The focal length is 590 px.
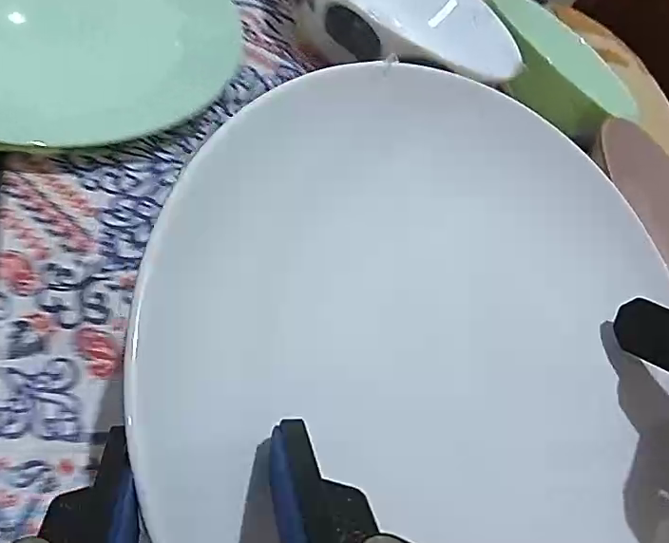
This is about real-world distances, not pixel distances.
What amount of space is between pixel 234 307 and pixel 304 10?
0.193 m

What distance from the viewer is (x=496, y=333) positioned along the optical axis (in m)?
0.169

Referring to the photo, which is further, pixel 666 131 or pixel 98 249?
pixel 666 131

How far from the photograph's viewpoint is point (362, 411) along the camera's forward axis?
0.456ft

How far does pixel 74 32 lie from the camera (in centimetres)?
22.8

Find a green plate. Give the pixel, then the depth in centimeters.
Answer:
[39, 33], 21.8 centimeters

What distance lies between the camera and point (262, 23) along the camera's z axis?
274 millimetres

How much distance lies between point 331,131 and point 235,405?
0.075 meters

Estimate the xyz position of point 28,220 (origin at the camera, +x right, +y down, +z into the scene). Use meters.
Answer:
(-0.100, -0.018, 0.173)

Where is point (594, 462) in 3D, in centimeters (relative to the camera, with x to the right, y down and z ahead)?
(8.4, 5.8, 16.5)

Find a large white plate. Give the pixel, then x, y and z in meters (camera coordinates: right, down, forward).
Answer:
(400, 327), at (0.018, 0.015, 0.154)

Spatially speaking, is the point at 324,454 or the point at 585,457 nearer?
the point at 324,454

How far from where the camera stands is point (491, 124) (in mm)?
180

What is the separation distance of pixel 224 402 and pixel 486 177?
0.365ft

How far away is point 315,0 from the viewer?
247mm

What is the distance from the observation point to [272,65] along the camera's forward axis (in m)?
0.256

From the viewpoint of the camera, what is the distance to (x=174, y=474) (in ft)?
0.319

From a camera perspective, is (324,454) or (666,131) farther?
(666,131)

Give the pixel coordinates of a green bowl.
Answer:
(562,61)
